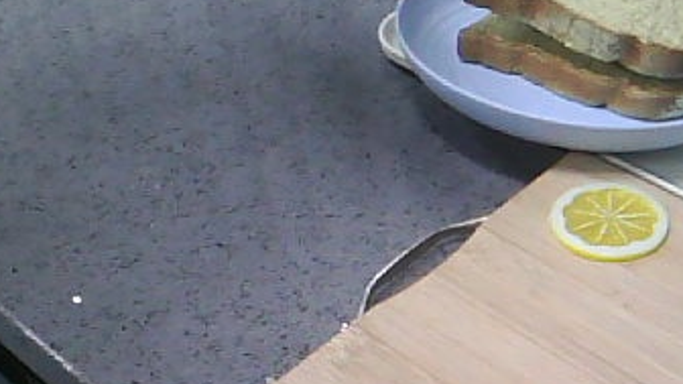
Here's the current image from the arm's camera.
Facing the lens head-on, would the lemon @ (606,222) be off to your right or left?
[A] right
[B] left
[B] left
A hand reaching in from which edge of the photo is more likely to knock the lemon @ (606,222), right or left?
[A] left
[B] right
[B] right
